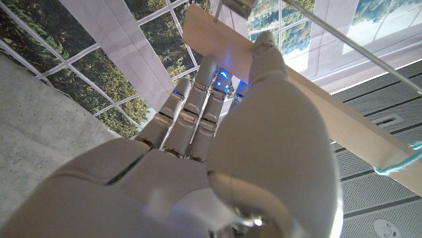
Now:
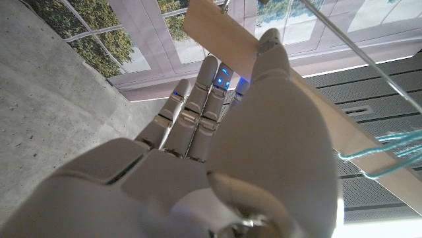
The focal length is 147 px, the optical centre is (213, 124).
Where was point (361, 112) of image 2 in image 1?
[391, 122]
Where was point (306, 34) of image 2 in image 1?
[303, 64]
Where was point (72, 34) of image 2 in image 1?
[99, 109]
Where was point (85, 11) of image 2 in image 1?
[110, 90]
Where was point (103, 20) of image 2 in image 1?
[124, 93]
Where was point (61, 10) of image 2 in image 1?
[92, 94]
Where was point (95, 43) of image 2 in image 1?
[118, 112]
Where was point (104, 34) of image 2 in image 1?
[125, 104]
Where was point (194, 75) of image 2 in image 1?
hidden
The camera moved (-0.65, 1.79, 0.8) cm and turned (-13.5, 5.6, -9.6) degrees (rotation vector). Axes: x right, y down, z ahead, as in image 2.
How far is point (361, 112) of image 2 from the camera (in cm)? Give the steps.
In image 1: (391, 122)
Lens distortion: small
With the camera's turn undone = (391, 122) rotated by (13.5, -5.6, 9.6) degrees = (361, 115)
Disparity in y = 115 − 112 = 3 px, too small to triangulate
Depth ≈ 130.0 cm
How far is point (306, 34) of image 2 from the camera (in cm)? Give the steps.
In image 1: (303, 64)
Lens distortion: small, but non-square pixels can throw off triangulation
Depth ≈ 59.8 cm
